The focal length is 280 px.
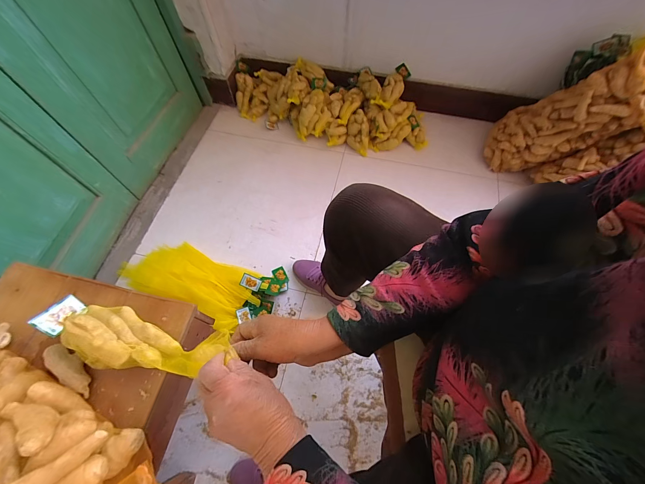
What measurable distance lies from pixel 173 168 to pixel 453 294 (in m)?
1.15

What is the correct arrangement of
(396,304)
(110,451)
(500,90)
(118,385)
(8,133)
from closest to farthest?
(396,304)
(110,451)
(118,385)
(8,133)
(500,90)

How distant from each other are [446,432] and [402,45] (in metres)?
1.42

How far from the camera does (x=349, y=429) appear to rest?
28.21 inches

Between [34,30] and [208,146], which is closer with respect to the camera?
[34,30]

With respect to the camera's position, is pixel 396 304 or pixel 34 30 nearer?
pixel 396 304

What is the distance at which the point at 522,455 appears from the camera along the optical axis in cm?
19.4

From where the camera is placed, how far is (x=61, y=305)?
16.01 inches

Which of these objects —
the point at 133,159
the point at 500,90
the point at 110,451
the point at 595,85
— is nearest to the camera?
the point at 110,451

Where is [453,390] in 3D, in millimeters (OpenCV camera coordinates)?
(128, 145, 272)

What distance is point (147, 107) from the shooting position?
971mm

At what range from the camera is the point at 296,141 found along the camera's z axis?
1.16 metres

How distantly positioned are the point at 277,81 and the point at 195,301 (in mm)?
949

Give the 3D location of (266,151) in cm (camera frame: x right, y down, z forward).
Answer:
(-23.2, -37.3, 115.0)

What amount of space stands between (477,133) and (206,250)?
117.0 centimetres

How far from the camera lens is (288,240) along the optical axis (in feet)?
3.16

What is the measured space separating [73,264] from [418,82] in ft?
4.52

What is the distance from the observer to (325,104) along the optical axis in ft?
3.59

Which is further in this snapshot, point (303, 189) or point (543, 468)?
point (303, 189)

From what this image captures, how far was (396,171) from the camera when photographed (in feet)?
3.65

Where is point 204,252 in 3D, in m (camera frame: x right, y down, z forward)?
(-0.396, 0.034, 0.933)

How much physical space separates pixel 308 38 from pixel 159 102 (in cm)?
68.5

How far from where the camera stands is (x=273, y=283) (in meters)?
0.87
